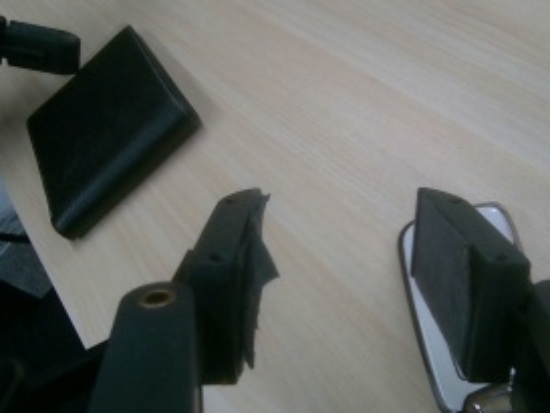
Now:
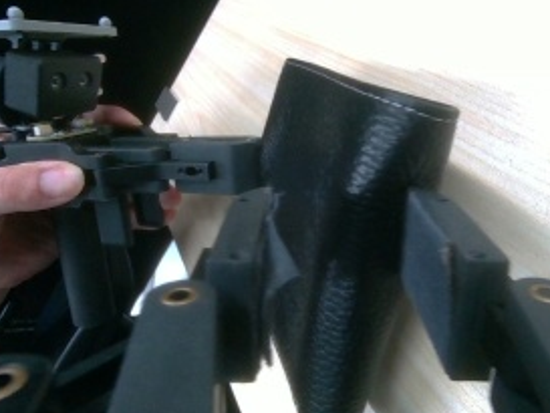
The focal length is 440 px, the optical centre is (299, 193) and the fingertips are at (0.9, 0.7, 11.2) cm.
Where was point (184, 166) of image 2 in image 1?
[21, 51]
